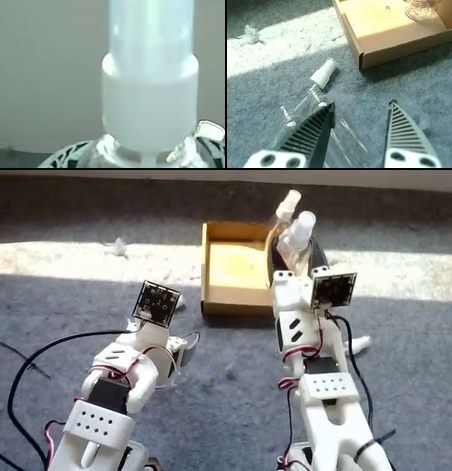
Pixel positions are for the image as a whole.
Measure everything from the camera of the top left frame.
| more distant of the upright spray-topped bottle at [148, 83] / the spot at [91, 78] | The spot at [91, 78] |
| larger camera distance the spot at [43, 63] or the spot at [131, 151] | The spot at [43, 63] |
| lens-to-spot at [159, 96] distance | 0.086 m |
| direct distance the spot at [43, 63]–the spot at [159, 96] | 0.358 m |
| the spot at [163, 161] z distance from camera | 0.095 m |
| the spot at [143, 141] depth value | 0.091 m |
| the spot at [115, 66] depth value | 0.088 m |
